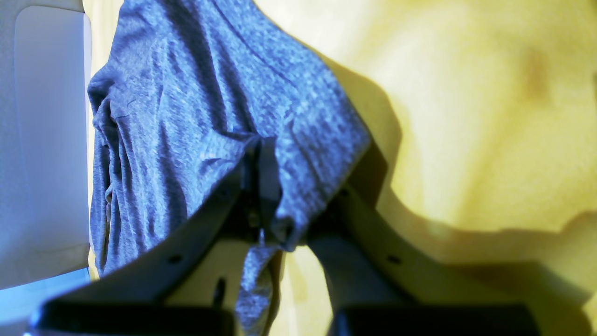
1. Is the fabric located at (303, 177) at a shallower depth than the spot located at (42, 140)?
yes
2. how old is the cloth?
can't tell from the photo
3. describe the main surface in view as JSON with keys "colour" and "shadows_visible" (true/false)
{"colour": "yellow", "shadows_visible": true}
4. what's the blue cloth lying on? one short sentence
The blue cloth is lying on a yellowish surface.
